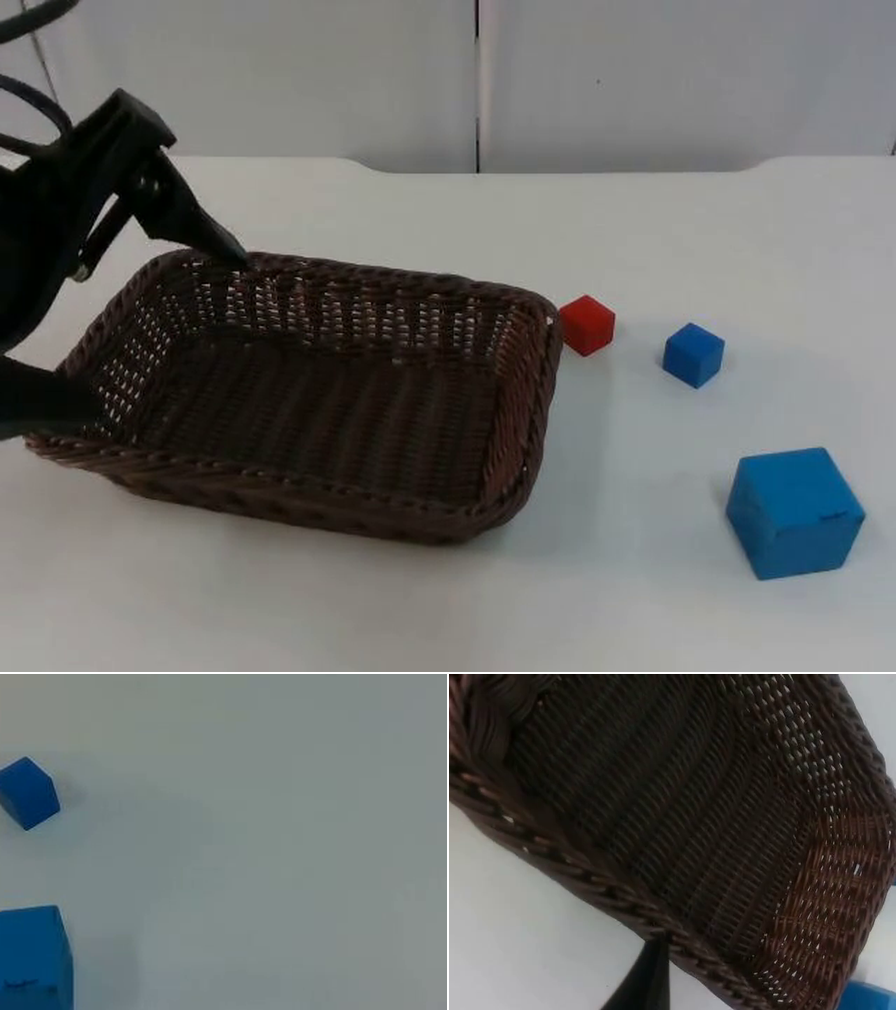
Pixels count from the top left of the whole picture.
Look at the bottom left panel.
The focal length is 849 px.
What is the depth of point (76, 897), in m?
0.503
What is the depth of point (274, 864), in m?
0.509
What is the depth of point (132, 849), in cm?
52.5
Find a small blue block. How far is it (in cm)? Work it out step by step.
Pixel: (25, 790)
Endpoints: (10, 763), (42, 821)
Span in pixels = √((42 − 10)² + (821 − 763)²) = 66 px
Actual span ≈ 4.1 cm
Depth = focal length × actual span / span in pixels = 849 × 4.1 / 66 = 52.7 cm
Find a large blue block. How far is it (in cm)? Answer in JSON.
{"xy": [14, 974], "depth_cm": 41.1}
